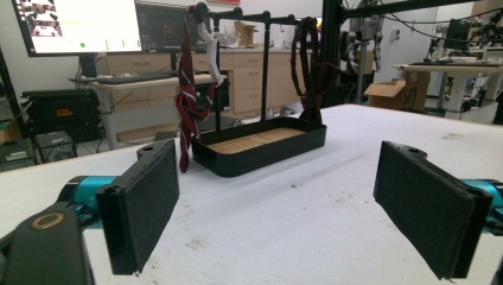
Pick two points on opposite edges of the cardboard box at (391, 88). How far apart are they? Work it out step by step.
Real size ≈ 50.2 cm
Edges: (370, 86), (425, 92)
Apparent size = √((425 − 370)² + (92 − 86)²) = 55 px
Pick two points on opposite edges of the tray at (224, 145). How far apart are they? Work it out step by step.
Real size ≈ 19.9 cm
Edges: (194, 159), (325, 132)
Apparent size = √((325 − 194)² + (159 − 132)²) = 134 px
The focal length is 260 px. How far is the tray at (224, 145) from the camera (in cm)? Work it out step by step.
Depth = focal length × real size ÷ apparent size = 260 × 19.9 ÷ 134 = 38.6 cm
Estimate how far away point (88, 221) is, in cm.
7.3
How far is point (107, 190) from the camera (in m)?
0.066
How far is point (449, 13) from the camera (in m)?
2.888
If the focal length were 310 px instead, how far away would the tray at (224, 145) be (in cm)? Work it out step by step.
Depth = focal length × real size ÷ apparent size = 310 × 19.9 ÷ 134 = 46.0 cm
